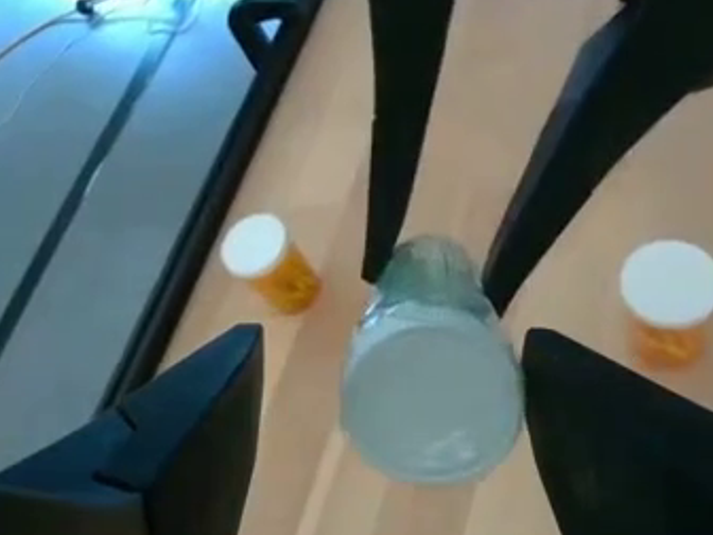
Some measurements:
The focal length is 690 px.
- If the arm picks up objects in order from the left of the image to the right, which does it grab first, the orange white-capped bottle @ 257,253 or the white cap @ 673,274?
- the orange white-capped bottle
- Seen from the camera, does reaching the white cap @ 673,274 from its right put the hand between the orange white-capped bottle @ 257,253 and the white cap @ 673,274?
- no
